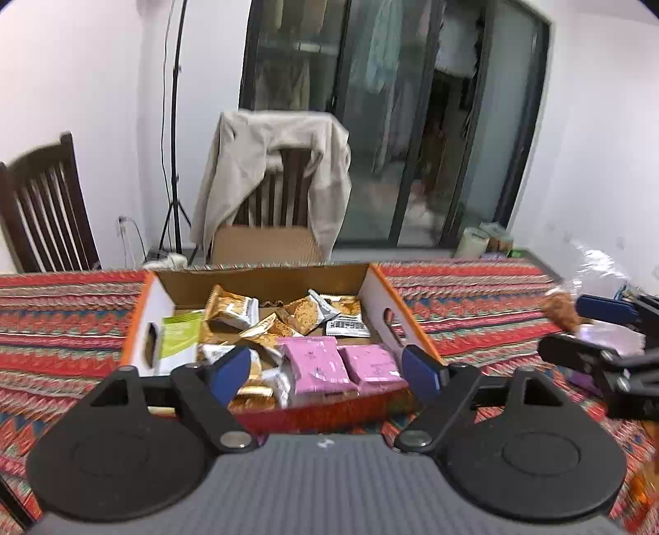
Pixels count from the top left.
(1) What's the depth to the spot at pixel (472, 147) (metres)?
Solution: 2.01 m
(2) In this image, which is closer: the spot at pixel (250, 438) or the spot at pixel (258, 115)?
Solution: the spot at pixel (250, 438)
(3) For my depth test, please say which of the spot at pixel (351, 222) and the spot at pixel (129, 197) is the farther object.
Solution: the spot at pixel (351, 222)
